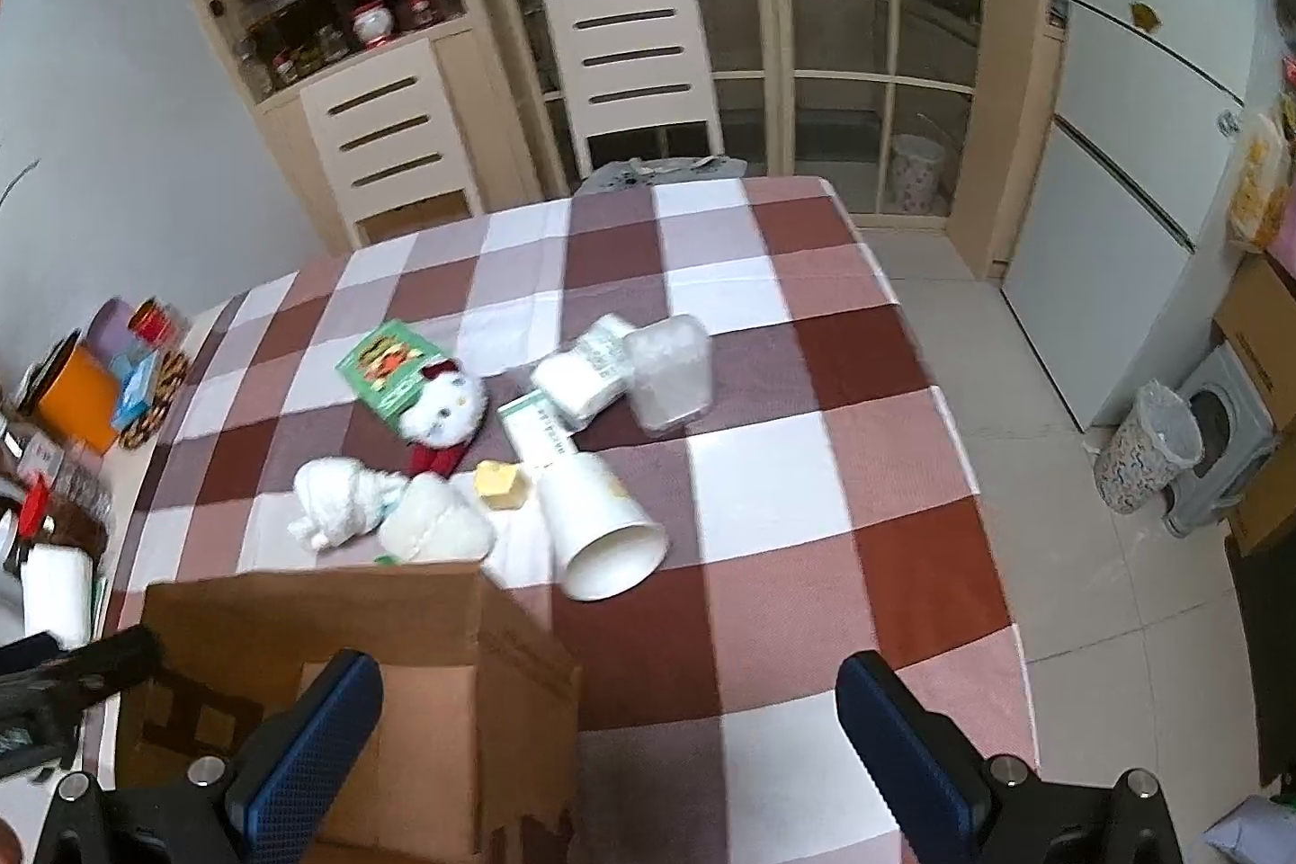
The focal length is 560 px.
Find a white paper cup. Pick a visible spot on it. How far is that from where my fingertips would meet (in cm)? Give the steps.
Where the fingertips would meet: at (608, 636), depth: about 12.9 cm
White paper cup: at (569, 489), depth: about 34.4 cm
Forward = object depth - fingertip depth = 34.4 - 12.9 = 21.5 cm
Right of the fingertips: about -2.2 cm
Down from the fingertips: about -3.3 cm
Total distance = sqrt(forward^2 + right^2 + down^2) = sqrt(21.5^2 + (-2.2)^2 + (-3.3)^2) = 21.9 cm
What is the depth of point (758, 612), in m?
0.32
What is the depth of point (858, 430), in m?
0.37
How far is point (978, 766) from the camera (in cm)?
6.5
